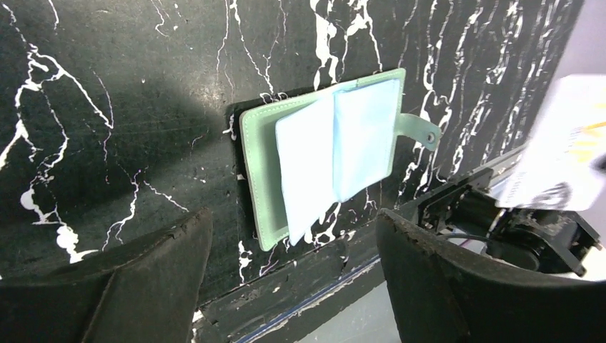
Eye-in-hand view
Distance between the surface at (x=224, y=99) and the surface at (x=253, y=56) please
Reply in plain English.
Answer: Around 3.0 centimetres, point to point.
Please tell me the depth of the surface at (x=254, y=305) as seen from the camera. Reply in plain English.
Answer: I'd estimate 26.9 centimetres.
Depth of the surface at (x=439, y=50) from the viewer? Reply in plain English.
Answer: Depth: 28.4 centimetres.
